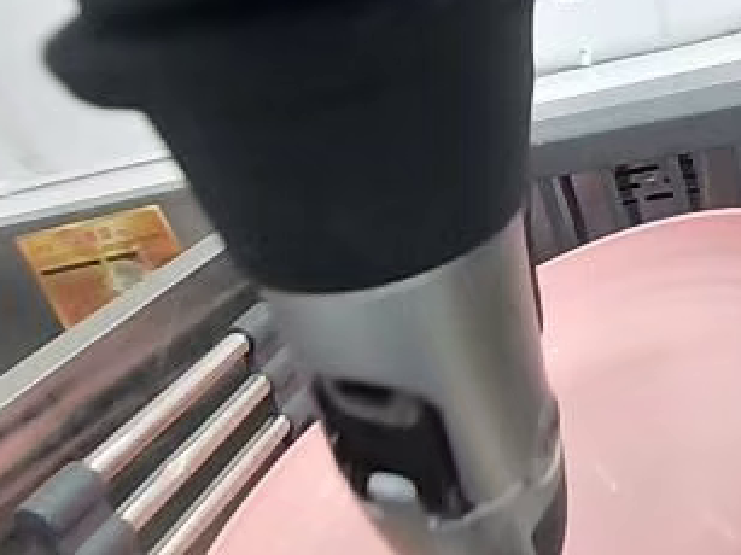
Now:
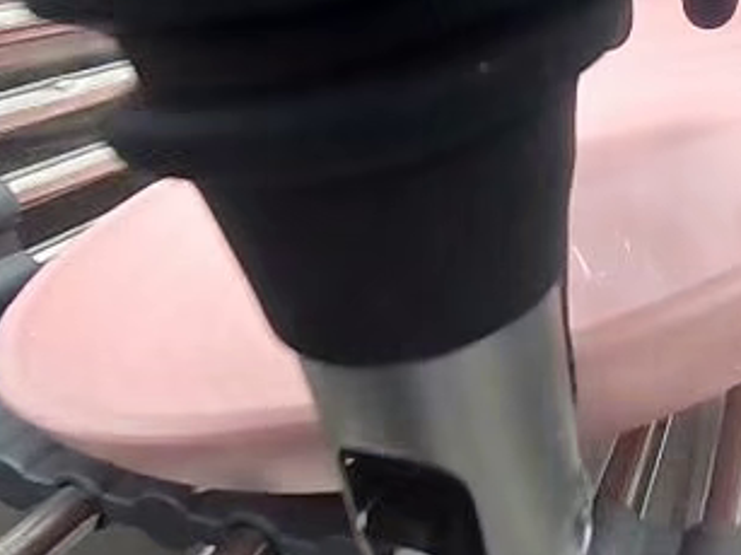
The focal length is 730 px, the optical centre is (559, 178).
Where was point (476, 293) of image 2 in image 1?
on the gripper
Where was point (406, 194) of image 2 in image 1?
on the gripper
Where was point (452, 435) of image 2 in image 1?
moved
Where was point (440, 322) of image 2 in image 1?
on the gripper
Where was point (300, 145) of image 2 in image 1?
on the gripper
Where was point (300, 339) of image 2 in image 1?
on the gripper
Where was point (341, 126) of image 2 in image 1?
on the gripper
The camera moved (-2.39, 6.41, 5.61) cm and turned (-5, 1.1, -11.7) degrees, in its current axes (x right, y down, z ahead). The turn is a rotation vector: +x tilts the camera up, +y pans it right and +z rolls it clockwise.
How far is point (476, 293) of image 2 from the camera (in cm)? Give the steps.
Same point in image 1: it moves with the camera, so can't triangulate
Depth ≈ 5.9 cm
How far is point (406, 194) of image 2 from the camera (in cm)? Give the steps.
Same point in image 1: it moves with the camera, so can't triangulate
Depth ≈ 5.3 cm
